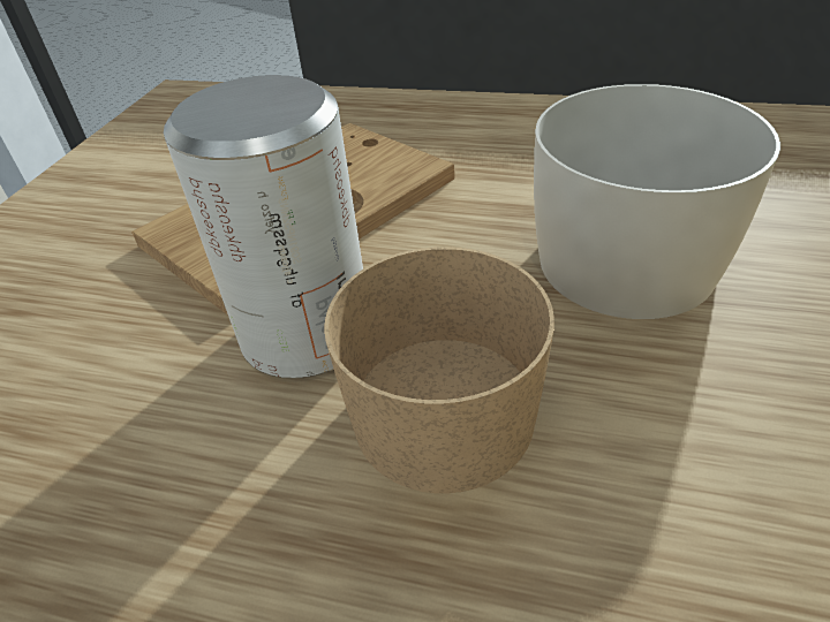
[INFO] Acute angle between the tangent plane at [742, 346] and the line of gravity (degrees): 90
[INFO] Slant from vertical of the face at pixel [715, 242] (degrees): 4
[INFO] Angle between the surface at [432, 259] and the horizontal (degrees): 88
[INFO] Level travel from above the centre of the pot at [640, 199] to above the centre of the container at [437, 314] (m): 0.145
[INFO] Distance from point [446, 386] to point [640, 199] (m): 0.114
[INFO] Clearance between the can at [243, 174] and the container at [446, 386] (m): 0.011
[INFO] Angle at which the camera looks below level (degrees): 42
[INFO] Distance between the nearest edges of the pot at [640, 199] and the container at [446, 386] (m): 0.048
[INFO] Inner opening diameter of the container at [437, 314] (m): 0.083
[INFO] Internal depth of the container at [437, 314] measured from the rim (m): 0.052
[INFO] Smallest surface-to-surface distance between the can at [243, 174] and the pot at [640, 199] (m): 0.091
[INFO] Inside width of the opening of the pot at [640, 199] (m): 0.105
